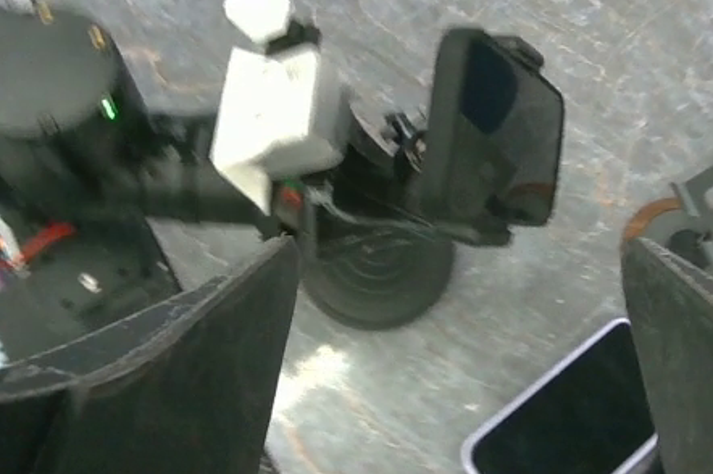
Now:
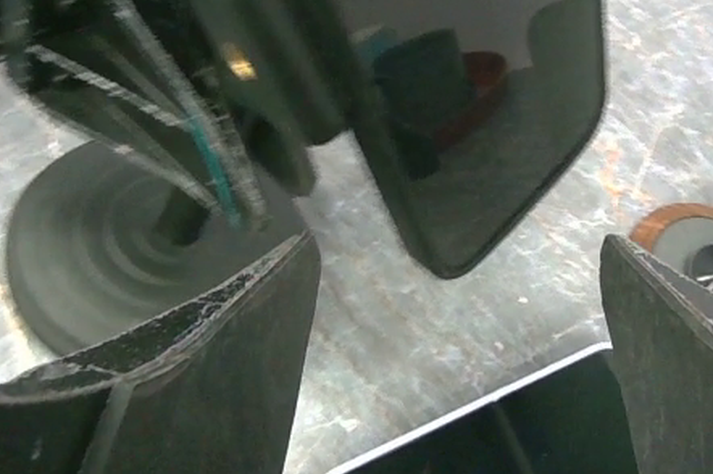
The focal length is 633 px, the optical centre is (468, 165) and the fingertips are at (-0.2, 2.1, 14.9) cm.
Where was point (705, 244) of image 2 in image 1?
[677, 230]
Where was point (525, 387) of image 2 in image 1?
[573, 360]
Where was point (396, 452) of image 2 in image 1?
[506, 419]
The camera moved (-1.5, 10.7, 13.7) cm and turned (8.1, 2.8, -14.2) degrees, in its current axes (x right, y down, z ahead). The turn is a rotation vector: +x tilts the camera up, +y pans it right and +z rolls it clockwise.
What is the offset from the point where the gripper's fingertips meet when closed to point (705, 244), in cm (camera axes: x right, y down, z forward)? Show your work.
In image 1: (677, 230)
Lens distortion: small
With the camera's turn undone = (677, 230) rotated by (-8.1, -2.8, 14.2) degrees = (616, 367)
Parallax in y = 367 - 244 = 123 px
Pixels from centre = 367 - 165 = 202 px
Depth = (focal length × move down - pixels from centre × move ahead) / parallax = (633 × 10.7 - 202 × 13.7) / 123 = (6773.1 - 2767.4) / 123 = 4005.7 / 123 = 32.6 cm
Right of the camera = (x - centre x) × depth / focal length = (705 - 468) × 32.6 / 633 = 12.2 cm
Down from the camera = (y - centre y) × depth / focal length = (244 - 165) × 32.6 / 633 = 4.1 cm
From the fingertips = (right, down, depth) - fingertips = (12.2, 4.1, 32.6) - (-0.2, 2.1, 14.9) = (12.4, 2.0, 17.7) cm
Between the fingers? no
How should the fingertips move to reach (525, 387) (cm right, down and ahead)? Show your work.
In image 1: (573, 360)
Lens distortion: small
With the camera's turn undone = (573, 360) rotated by (-8.1, -2.8, 14.2) degrees = (482, 479)
Parallax in y = 479 - 387 = 92 px
Pixels from centre = 479 - 165 = 314 px
Depth = (focal length × move down - pixels from centre × move ahead) / parallax = (633 × 10.7 - 314 × 13.7) / 92 = (6773.1 - 4301.8) / 92 = 2471.3 / 92 = 26.9 cm
Right of the camera = (x - centre x) × depth / focal length = (525 - 468) × 26.9 / 633 = 2.4 cm
Down from the camera = (y - centre y) × depth / focal length = (387 - 165) × 26.9 / 633 = 9.4 cm
From the fingertips = (right, down, depth) - fingertips = (2.4, 9.4, 26.9) - (-0.2, 2.1, 14.9) = (2.6, 7.3, 12.0) cm
Between the fingers? no
